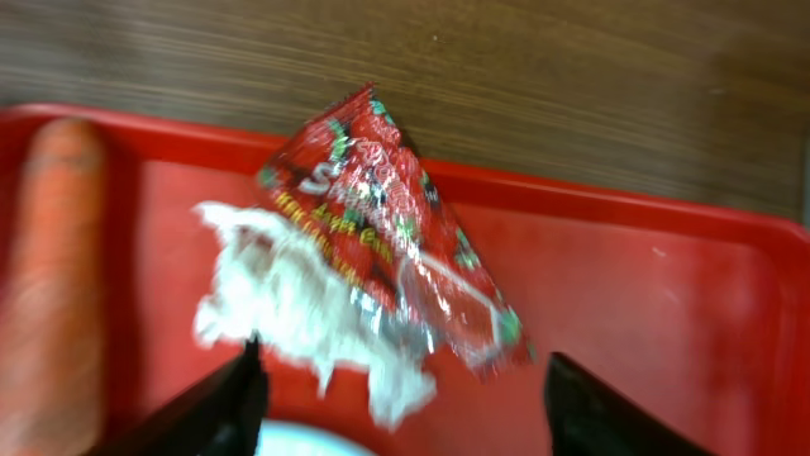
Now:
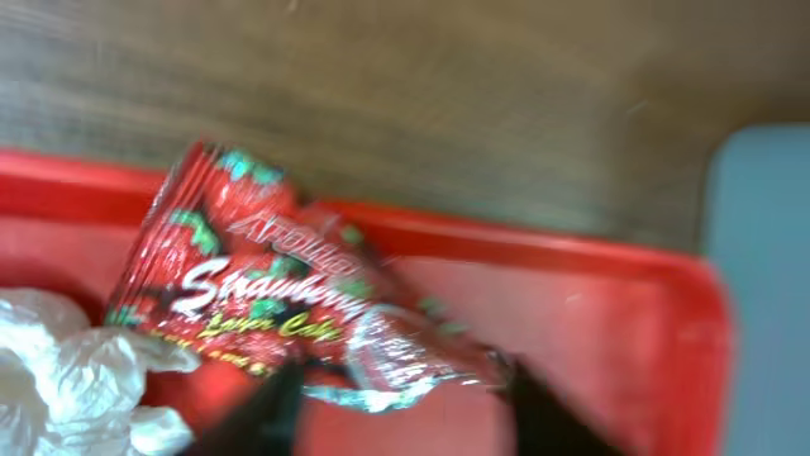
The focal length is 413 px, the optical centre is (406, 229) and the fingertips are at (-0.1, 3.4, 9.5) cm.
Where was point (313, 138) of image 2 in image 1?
[448, 128]
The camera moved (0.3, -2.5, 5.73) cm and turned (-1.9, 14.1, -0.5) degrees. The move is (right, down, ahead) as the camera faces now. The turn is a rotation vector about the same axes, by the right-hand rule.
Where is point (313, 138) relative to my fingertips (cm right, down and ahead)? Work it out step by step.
Match in image 1: (448, 128)
Lens distortion: small
Corrected for the turn = (448, 128) rotated by (1.9, -14.1, 0.5) degrees = (347, 113)
Disparity in x = 347 - 313 = 34 px
Pixels from centre = 347 - 406 = -59 px
Depth = (focal length × move right - pixels from centre × move ahead) / disparity = (413 × 0.3 - (-59) × 5.73) / 34 = (123.9 - (-338.07)) / 34 = 461.97 / 34 = 13.6 cm
Right of the camera = (x - centre x) × depth / focal length = (313 - 406) × 13.6 / 413 = -3.1 cm
Down from the camera = (y - centre y) × depth / focal length = (138 - 229) × 13.6 / 413 = -3.0 cm
Offset = (right, down, depth) - fingertips = (-3.1, -3.0, 13.6) - (-0.1, 3.4, 9.5) = (-3.0, -6.4, 4.1) cm
Between the fingers? no
